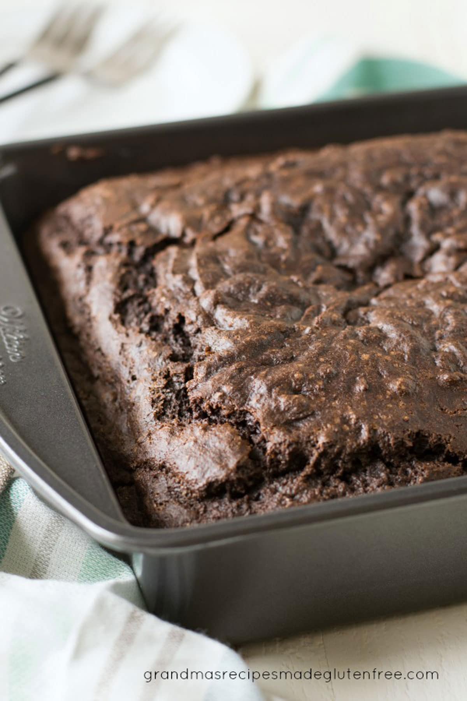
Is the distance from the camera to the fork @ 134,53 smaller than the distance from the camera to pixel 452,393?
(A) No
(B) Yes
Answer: A
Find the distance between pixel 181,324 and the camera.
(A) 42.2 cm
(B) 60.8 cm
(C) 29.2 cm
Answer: B
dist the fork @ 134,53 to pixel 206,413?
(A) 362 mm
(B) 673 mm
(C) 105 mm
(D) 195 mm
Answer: A
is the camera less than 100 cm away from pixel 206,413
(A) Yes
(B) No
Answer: A
